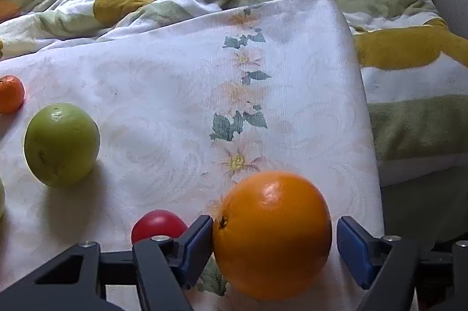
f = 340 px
How broad is the large orange at x=273, y=225 (cm)? Format: JSON
Answer: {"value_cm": 4}
